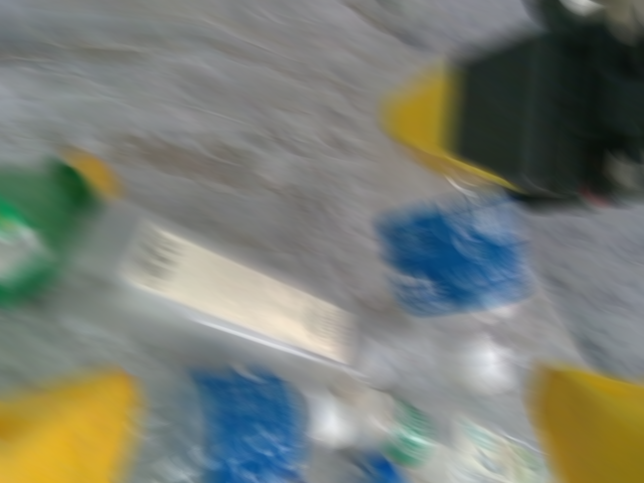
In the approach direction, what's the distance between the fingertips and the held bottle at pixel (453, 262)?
8.7 centimeters
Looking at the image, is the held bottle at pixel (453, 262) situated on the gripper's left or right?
Right
